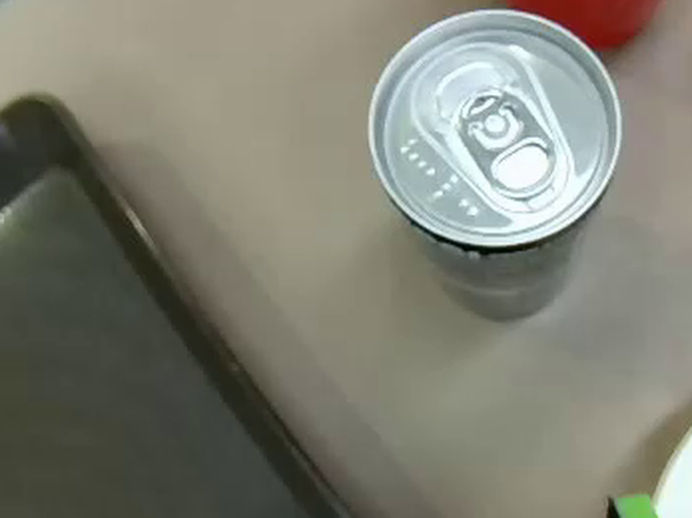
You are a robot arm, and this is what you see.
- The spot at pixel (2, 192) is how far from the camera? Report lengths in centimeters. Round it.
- I'd say 29 centimeters.
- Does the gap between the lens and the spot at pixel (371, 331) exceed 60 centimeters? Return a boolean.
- False
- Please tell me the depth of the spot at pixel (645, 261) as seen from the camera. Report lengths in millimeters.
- The camera is 235 millimeters from the spot at pixel (645, 261).
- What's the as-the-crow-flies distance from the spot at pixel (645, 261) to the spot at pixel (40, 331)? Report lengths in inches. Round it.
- It comes to 9 inches.
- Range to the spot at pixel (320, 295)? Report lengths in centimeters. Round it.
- 26 centimeters.
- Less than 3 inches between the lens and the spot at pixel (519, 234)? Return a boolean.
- False
